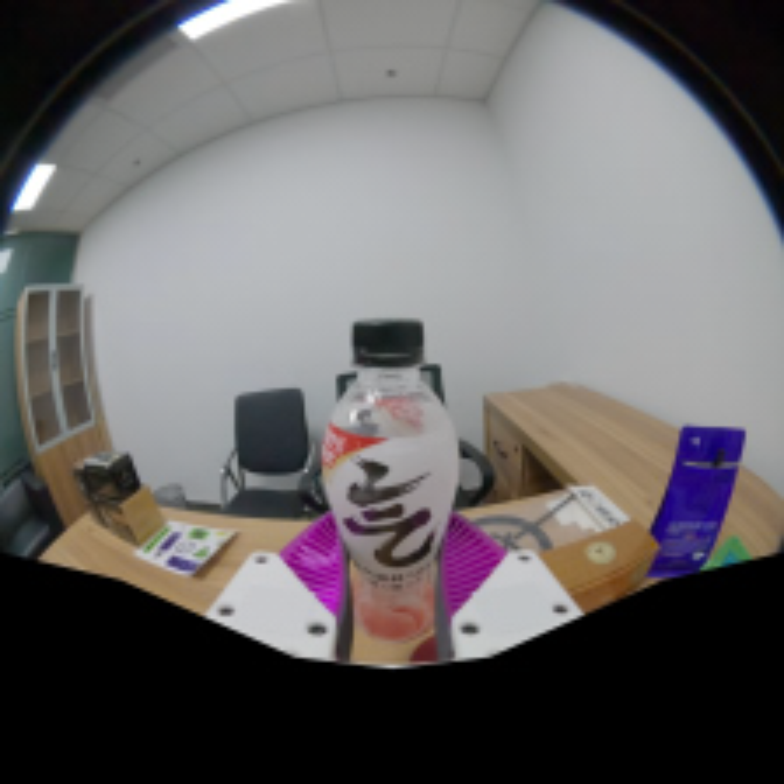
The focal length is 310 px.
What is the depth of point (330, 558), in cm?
10.1
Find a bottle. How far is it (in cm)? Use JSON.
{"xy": [390, 453], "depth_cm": 9.6}
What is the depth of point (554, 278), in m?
1.242
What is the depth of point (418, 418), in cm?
10.0
